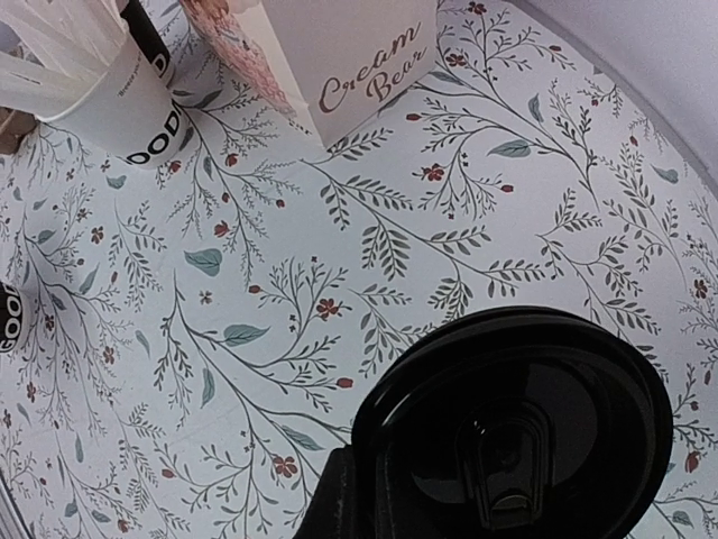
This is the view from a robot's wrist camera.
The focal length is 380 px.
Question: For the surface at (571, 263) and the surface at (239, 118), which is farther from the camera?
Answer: surface at (239, 118)

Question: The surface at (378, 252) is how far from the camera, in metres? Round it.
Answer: 0.24

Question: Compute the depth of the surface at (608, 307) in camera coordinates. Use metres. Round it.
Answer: 0.21

